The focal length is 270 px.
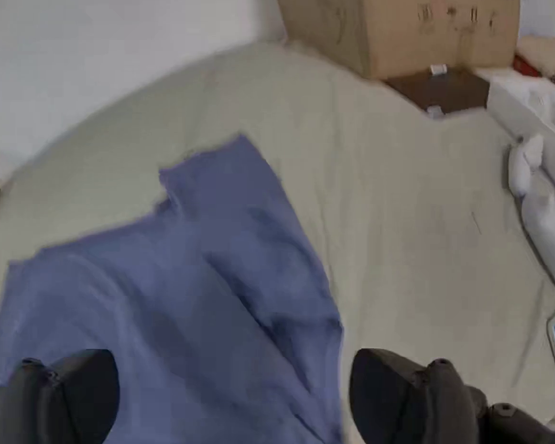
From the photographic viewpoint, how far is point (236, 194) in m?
0.362

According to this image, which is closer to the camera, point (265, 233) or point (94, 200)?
point (265, 233)

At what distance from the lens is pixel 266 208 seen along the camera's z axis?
335 millimetres

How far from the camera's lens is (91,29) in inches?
25.44

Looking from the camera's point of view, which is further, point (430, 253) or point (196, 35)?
point (196, 35)

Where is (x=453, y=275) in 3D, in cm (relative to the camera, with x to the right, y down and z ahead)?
(18.9, 5.2, 25.1)

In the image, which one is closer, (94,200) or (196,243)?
(196,243)

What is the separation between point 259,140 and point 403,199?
250mm

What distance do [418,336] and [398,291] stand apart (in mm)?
50

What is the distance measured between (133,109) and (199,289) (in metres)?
0.725

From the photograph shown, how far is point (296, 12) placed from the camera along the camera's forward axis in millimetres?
701

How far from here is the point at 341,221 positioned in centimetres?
31.7

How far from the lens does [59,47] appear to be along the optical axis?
2.087ft

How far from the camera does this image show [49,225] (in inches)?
18.29

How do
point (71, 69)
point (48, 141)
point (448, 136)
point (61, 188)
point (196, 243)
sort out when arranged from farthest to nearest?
point (48, 141) > point (71, 69) > point (61, 188) > point (448, 136) > point (196, 243)

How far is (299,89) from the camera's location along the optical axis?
539 millimetres

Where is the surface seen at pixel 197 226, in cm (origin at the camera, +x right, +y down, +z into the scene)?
(-10.2, 0.6, 33.6)

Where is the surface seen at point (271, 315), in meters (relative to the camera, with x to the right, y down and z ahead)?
(-0.004, 0.089, 0.250)

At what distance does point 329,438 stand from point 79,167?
78.3cm

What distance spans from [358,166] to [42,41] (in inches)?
44.64

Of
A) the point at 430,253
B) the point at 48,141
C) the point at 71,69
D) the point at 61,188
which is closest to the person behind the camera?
the point at 430,253

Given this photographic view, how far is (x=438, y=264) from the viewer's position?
261 millimetres

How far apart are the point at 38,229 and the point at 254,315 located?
1.947 ft
